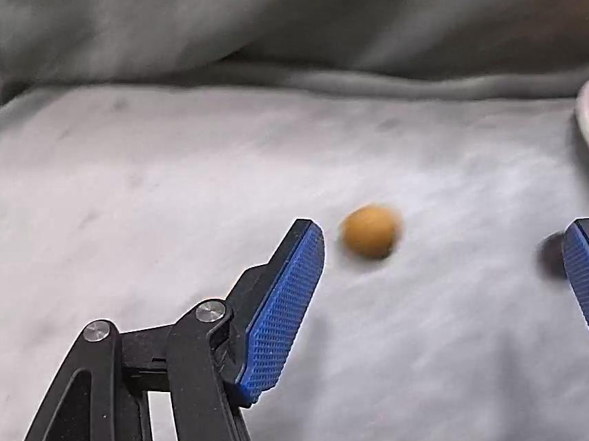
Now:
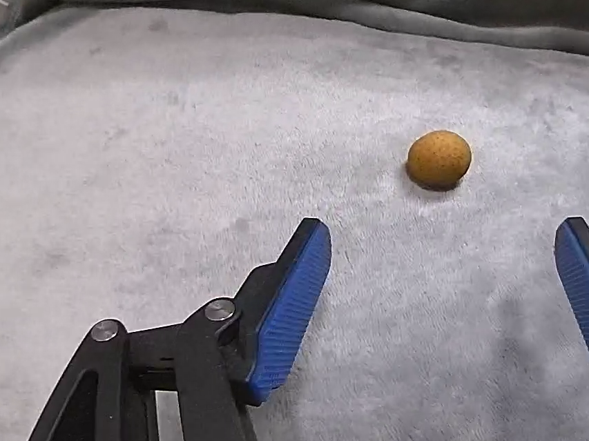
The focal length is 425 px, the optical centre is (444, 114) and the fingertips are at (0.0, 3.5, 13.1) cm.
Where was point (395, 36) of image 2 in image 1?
[339, 103]
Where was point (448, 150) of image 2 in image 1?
[378, 224]
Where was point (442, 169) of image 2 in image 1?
[372, 243]
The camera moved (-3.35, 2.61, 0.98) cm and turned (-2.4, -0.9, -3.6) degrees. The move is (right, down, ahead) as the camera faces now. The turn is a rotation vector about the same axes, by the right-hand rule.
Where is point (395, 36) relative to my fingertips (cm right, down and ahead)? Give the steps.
Same point in image 1: (339, 103)
Lens distortion: small
Corrected for the turn = (339, 103) rotated by (2.4, 0.9, 3.6) degrees = (347, 79)
Disparity in x = 347 - 395 = -48 px
Pixels from centre = 347 - 444 = -97 px
Depth = (focal length * move right - pixels from centre * move ahead) / disparity = (425 * (-3.35) - (-97) * 0.98) / (-48) = (-1423.75 - (-95.06)) / (-48) = -1328.69 / (-48) = 27.7 cm
Right of the camera = (x - centre x) * depth / focal length = (395 - 444) * 27.7 / 425 = -3.2 cm
Down from the camera = (y - centre y) * depth / focal length = (36 - 114) * 27.7 / 425 = -5.1 cm
Offset = (right, down, depth) - fingertips = (-3.2, -5.1, 27.7) - (0.0, 3.5, 13.1) = (-3.2, -8.6, 14.6) cm
Between the fingers? no
